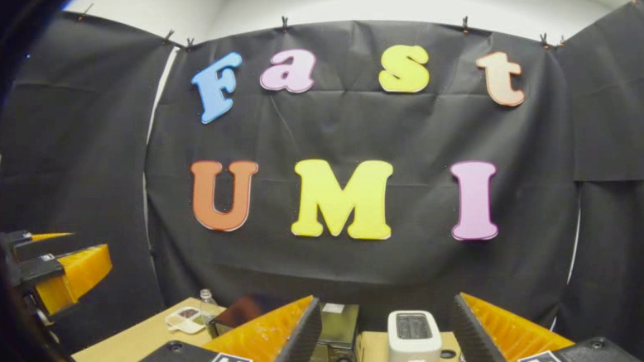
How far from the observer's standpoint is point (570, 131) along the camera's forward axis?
712 mm

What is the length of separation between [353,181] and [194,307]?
84.7cm

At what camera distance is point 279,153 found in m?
0.99

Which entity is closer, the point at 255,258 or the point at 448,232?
the point at 448,232

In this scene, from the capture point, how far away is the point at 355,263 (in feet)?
2.83

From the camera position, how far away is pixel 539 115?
0.76 meters

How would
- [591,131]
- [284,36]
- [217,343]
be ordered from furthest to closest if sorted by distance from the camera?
[284,36]
[591,131]
[217,343]

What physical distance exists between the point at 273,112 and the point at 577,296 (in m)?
1.46

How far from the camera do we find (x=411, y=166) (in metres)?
0.88

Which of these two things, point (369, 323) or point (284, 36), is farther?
point (284, 36)

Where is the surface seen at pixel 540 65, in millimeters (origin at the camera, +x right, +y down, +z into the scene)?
(940, -637, 786)

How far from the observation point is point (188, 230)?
3.399 feet

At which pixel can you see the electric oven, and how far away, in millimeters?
(332, 356), 421 millimeters

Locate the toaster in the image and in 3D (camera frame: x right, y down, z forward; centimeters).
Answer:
(414, 345), at (17.6, 39.7, 43.5)

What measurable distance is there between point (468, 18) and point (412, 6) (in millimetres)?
300

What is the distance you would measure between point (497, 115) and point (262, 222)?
100.3cm

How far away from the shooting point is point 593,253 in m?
0.53

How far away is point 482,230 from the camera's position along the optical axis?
76.1 cm

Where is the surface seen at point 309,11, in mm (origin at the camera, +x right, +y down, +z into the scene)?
(-130, -1029, 1149)
